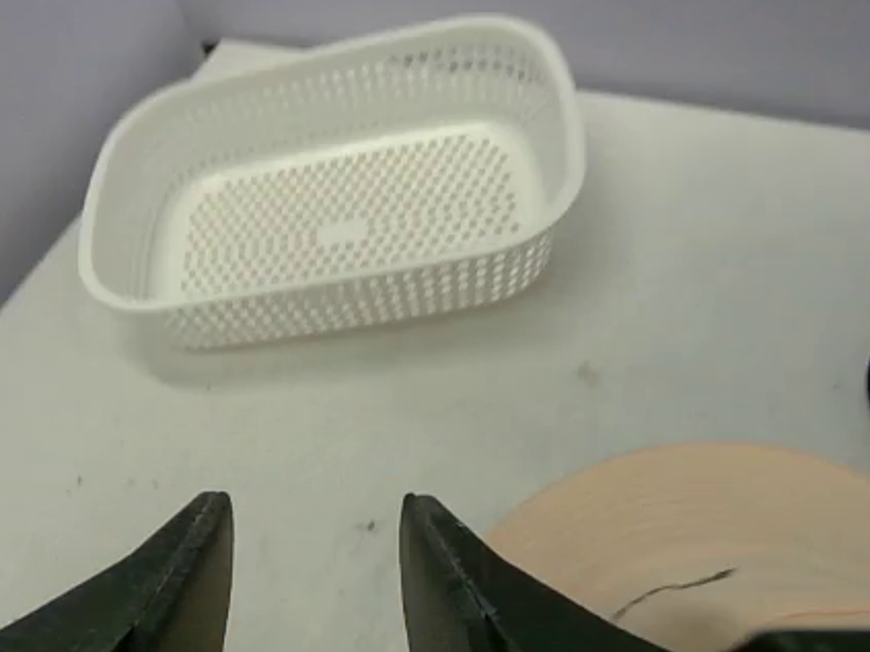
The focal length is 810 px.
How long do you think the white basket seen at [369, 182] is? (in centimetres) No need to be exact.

35

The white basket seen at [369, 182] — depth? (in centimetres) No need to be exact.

66

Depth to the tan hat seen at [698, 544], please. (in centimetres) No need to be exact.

28

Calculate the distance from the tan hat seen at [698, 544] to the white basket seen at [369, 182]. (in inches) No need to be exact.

18

